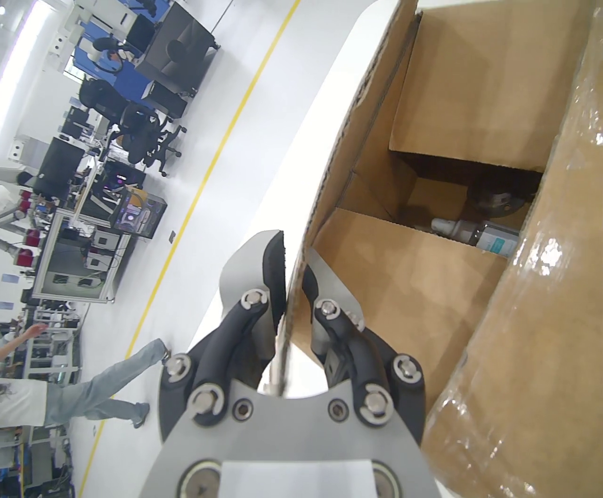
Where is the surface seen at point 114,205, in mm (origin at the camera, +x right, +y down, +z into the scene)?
(-2053, -543, 2504)

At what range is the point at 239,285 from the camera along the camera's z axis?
0.104 m

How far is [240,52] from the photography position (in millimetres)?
2203

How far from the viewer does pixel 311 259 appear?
0.123 m

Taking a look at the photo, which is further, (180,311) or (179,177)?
(179,177)

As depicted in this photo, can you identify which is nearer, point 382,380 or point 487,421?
point 382,380

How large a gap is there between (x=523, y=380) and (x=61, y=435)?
5749 mm

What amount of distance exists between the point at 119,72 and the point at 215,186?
2.776 meters

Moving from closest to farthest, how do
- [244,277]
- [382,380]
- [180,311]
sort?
[382,380] < [244,277] < [180,311]

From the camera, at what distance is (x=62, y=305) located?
13.180ft

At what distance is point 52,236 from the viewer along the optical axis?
2384mm

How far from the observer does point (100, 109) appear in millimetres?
2332

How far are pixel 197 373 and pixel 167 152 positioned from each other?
11.527ft

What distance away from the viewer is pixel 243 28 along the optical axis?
230.5 cm

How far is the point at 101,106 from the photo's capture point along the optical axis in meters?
2.327

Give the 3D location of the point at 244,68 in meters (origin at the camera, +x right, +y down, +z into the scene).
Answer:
(-0.454, -1.755, 2.064)

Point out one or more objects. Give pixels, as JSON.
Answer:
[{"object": "bottle", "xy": [476, 236]}]

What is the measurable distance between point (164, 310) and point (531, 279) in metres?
2.327
